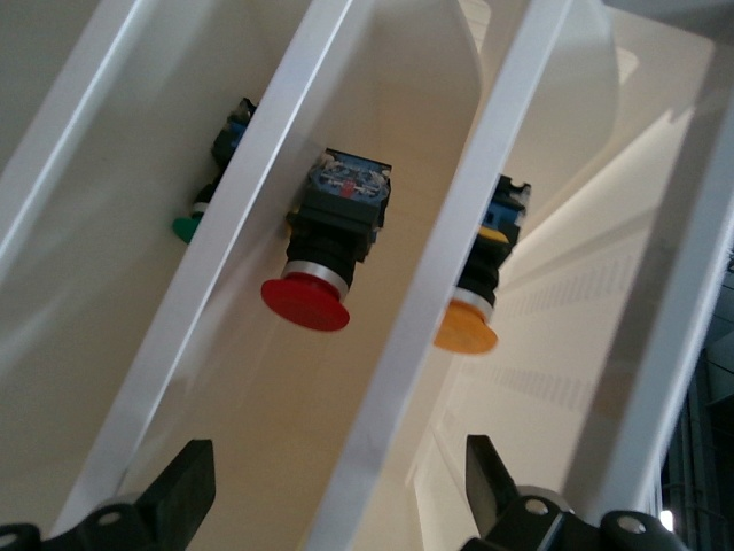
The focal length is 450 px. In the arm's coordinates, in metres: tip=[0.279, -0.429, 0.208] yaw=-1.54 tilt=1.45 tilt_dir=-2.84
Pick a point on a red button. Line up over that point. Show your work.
Red button: pixel (307, 301)
Going straight down, the gripper lands at: (207, 385)
Error right in the picture ≈ 0.045 m
Error up in the picture ≈ -0.004 m
Picture right, in the arm's axes = (cos(yaw), sin(yaw)) = (cos(-1.54), sin(-1.54)) = (0.031, -1.000)
Picture up, in the arm's axes = (-sin(yaw), cos(yaw)) = (1.000, 0.031)
Move = error right · picture right + error up · picture up = 0.045 · (0.031, -1.000) + (-0.004) · (1.000, 0.031) = (-0.003, -0.045) m
New position = tip + move = (0.279, -0.429) + (-0.003, -0.045) = (0.276, -0.474) m
Length of the move = √((-0.003)² + (-0.045)²) = 0.045 m
Already lined up (within 0.02 m)? 0.045 ≥ 0.02, so no
